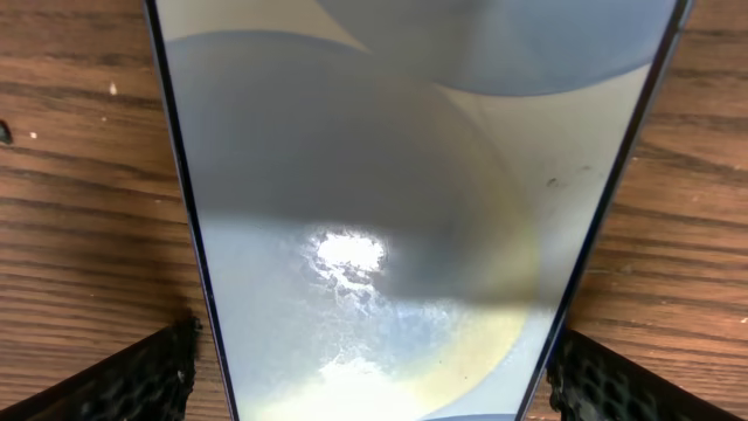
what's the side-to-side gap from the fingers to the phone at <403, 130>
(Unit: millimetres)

right: 6 millimetres

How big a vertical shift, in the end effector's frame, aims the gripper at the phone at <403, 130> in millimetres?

up: 56 millimetres

